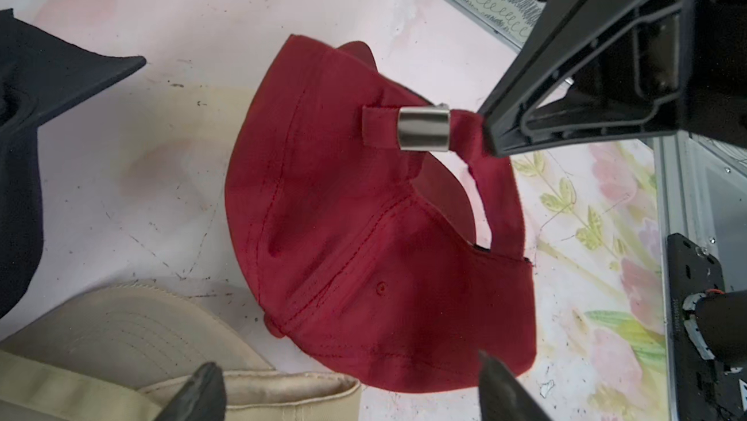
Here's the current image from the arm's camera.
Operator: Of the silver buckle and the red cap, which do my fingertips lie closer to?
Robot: silver buckle
